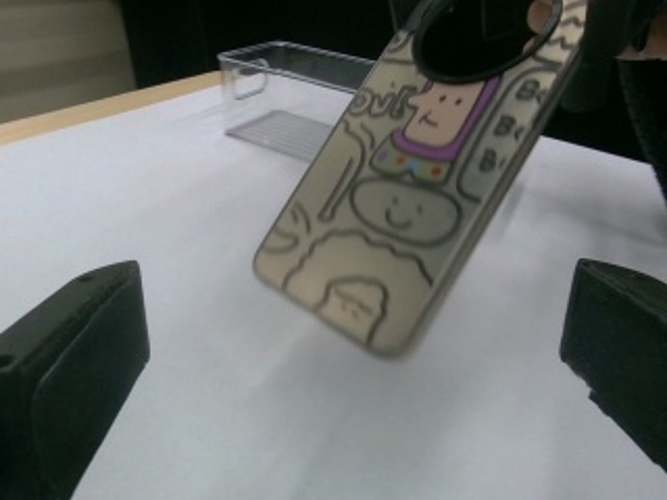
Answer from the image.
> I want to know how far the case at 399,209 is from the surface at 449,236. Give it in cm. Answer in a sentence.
Between the case at 399,209 and the surface at 449,236, the distance is 2.2 cm.
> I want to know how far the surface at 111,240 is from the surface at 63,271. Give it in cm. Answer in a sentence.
Between the surface at 111,240 and the surface at 63,271, the distance is 3.8 cm.
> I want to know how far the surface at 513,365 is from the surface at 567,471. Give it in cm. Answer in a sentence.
Between the surface at 513,365 and the surface at 567,471, the distance is 5.5 cm.
